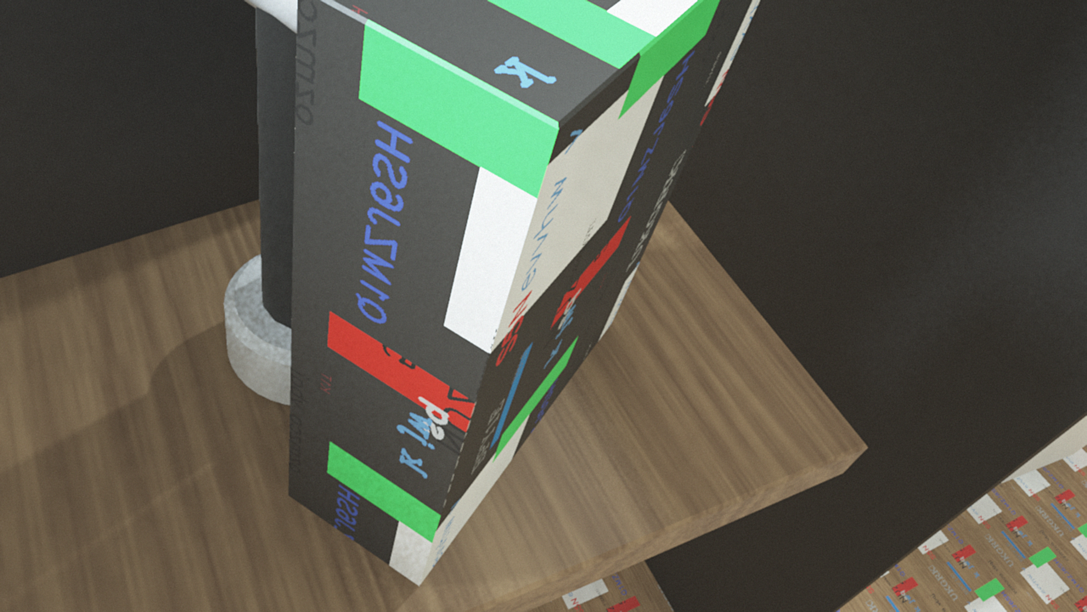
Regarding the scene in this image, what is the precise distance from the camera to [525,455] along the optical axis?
0.349 m

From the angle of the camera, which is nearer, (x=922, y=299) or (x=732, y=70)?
(x=922, y=299)

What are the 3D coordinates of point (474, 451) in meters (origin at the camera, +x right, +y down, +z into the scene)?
(-0.022, 0.046, 0.253)

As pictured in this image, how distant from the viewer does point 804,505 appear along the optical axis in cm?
92.0

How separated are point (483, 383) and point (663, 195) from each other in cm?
15.3

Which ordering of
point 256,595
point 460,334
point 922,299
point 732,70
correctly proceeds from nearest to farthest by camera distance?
point 460,334, point 256,595, point 922,299, point 732,70

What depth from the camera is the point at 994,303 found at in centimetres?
67.5

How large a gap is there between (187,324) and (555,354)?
0.170 meters

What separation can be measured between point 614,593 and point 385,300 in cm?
109.5

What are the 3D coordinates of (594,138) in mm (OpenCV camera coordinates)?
(11, -37, 179)

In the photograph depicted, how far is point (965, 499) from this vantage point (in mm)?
738

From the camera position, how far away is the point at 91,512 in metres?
0.290

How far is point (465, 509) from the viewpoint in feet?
0.992

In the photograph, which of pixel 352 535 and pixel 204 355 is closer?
pixel 352 535

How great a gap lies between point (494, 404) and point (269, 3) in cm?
12.8

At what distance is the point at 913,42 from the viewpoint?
690mm

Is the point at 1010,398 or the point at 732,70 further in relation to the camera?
the point at 732,70

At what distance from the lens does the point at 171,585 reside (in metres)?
0.280

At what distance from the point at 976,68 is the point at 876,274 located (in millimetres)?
205

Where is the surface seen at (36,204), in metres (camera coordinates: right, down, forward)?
(-0.209, -0.042, 0.332)

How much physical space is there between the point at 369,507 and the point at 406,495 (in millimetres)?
25

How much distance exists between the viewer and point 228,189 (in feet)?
1.296

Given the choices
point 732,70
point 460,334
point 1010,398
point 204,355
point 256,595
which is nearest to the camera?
point 460,334
